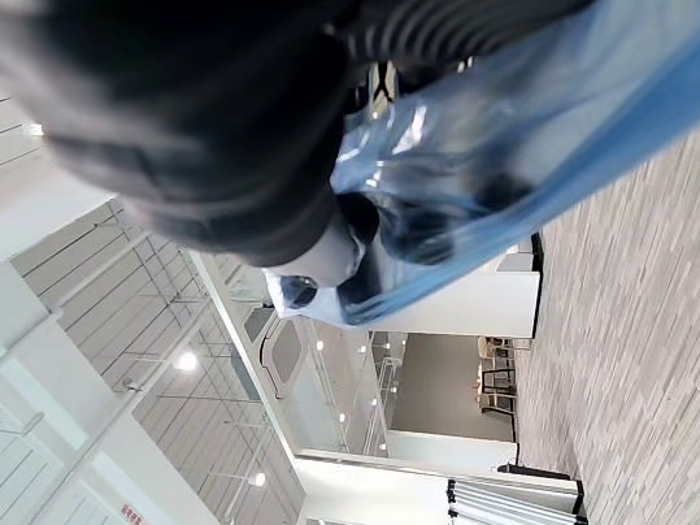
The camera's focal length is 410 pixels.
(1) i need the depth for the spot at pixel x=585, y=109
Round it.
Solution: ~8 cm.
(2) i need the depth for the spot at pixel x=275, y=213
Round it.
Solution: ~6 cm.
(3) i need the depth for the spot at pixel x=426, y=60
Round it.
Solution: ~7 cm.
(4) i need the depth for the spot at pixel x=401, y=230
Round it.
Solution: ~11 cm.
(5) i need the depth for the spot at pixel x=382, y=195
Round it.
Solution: ~11 cm.
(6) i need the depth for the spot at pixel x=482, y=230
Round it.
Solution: ~11 cm.
